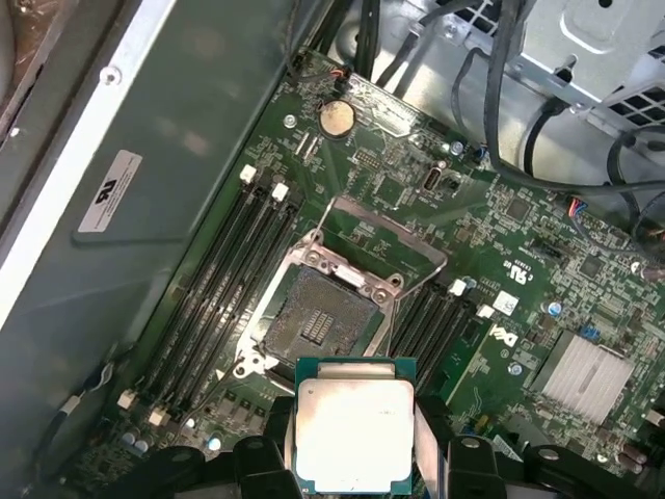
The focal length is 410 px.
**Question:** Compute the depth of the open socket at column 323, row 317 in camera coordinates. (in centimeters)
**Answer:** 25.1 centimeters.

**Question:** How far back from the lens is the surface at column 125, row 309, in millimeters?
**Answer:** 217 millimeters.

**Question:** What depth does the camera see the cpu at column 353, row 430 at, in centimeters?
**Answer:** 15.2 centimeters.

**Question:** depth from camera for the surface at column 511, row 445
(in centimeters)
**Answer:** 21.8 centimeters.

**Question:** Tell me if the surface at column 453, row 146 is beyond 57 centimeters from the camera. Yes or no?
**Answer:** No.

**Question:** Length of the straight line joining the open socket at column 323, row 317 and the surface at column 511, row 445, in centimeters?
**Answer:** 12.4 centimeters.

